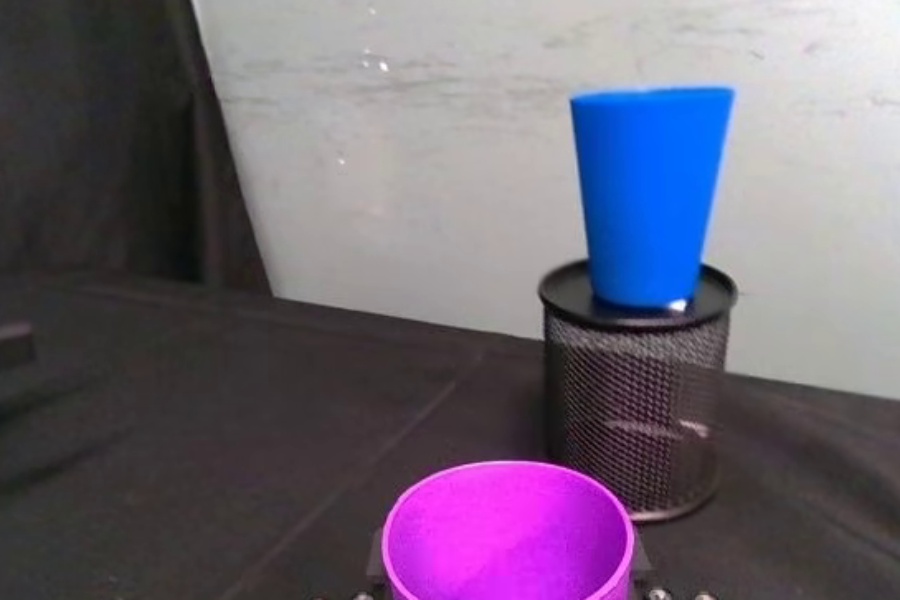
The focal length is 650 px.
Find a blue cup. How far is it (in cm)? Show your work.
Position in the image: (648, 142)
Edge pixels: (582, 197), (712, 197)
Apparent size = 712 − 582 = 130 px
Physical size ≈ 5.0 cm
Depth = focal length × physical size ÷ apparent size = 650 × 5.0 ÷ 130 = 25.0 cm
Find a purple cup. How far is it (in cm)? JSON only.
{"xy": [504, 552], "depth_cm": 15.8}
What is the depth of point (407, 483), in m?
0.327
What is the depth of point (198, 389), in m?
0.439
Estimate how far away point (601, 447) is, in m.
0.281
